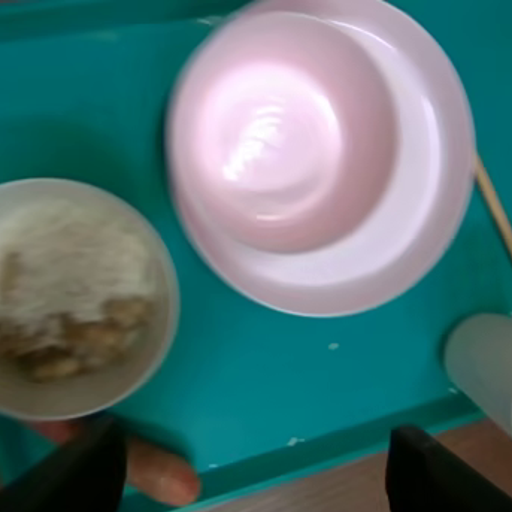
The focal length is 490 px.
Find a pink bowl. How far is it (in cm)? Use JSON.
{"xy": [281, 127], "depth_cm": 28.7}
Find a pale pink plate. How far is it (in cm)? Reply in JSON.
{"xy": [332, 281], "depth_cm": 30.8}
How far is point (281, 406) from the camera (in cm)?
32.1
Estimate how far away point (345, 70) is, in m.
0.276
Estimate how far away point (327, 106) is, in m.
0.290
